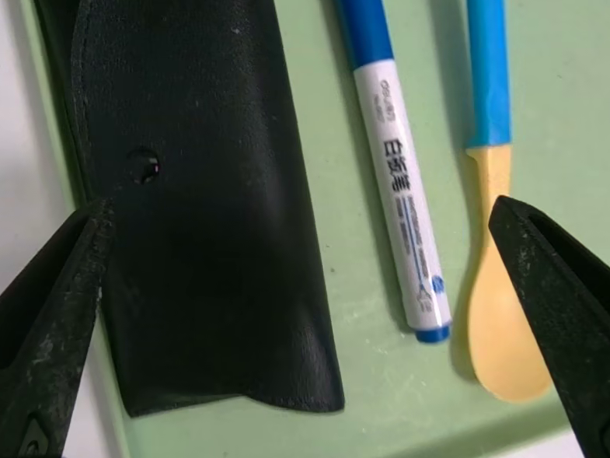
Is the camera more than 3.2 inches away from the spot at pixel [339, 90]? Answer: yes
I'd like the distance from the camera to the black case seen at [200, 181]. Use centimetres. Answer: 14.5 centimetres
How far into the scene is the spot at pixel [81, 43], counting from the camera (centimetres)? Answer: 13.8 centimetres
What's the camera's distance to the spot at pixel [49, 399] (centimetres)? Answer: 7.6 centimetres
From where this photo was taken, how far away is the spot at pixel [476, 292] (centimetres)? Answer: 21.4 centimetres
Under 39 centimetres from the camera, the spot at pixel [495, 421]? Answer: yes
